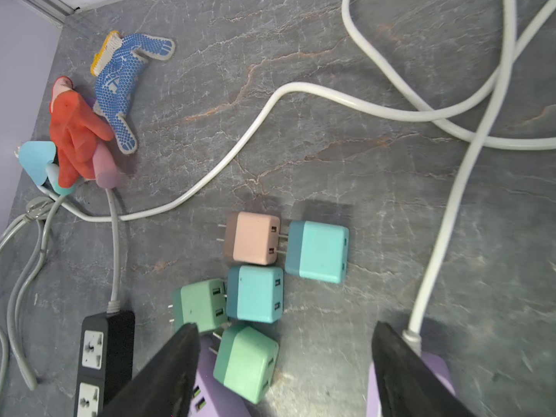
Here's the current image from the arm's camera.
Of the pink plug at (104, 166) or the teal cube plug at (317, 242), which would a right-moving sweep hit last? The teal cube plug.
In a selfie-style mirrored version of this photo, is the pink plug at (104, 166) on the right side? Yes.
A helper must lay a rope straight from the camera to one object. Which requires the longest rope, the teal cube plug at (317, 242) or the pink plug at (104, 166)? The pink plug.
